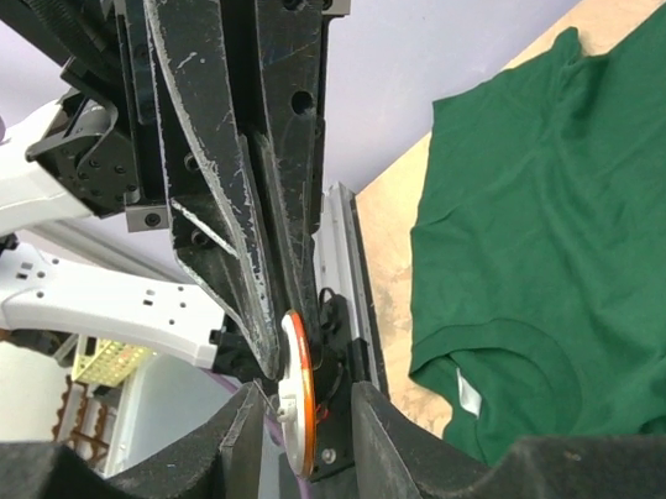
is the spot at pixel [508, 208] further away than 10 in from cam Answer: Yes.
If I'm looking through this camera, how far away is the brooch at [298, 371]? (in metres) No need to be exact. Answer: 0.13 m.
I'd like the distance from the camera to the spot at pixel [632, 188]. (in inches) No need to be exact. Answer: 16 in.
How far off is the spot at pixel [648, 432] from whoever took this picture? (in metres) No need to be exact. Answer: 0.30 m.
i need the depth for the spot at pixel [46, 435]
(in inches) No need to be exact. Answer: 99 in.
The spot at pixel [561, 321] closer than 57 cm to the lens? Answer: Yes.
